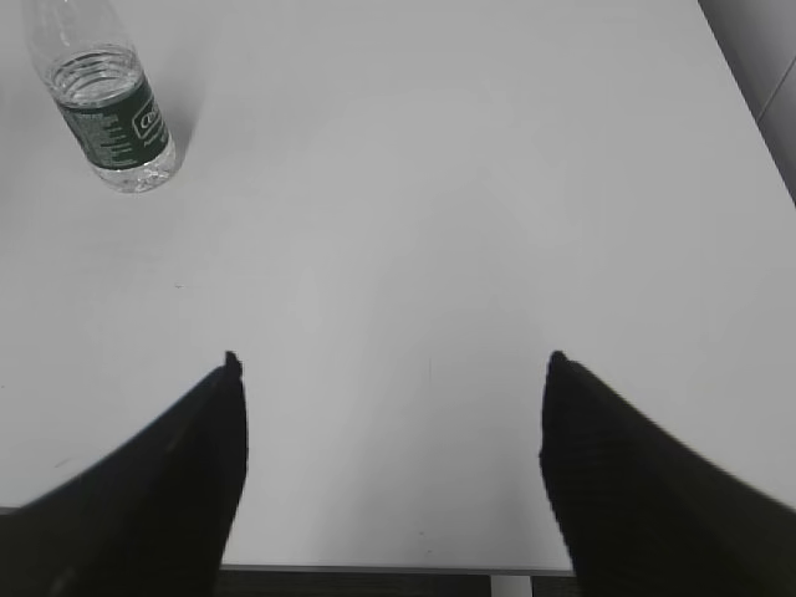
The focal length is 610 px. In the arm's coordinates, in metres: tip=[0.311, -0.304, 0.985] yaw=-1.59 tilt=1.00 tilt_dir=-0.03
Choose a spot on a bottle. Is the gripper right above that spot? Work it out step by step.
Bottle: pixel (83, 56)
Where the gripper would land: (385, 564)
Error right in the image ~ -0.180 m
Error up in the image ~ 0.272 m
Image right, in the arm's axes = (cos(yaw), sin(yaw)) = (cos(-1.59), sin(-1.59)) = (-0.019, -1.000)
Image up, in the arm's axes = (-sin(yaw), cos(yaw)) = (1.000, -0.019)
Move = error right * image right + error up * image up = -0.180 * (-0.019, -1.000) + 0.272 * (1.000, -0.019) = (0.275, 0.175) m
Target = tip + move = (0.311, -0.304) + (0.275, 0.175) = (0.586, -0.129) m
Distance to move = sqrt(0.275**2 + 0.175**2) = 0.326 m
Lined up (within 0.02 m)? 0.326 >= 0.02, so no
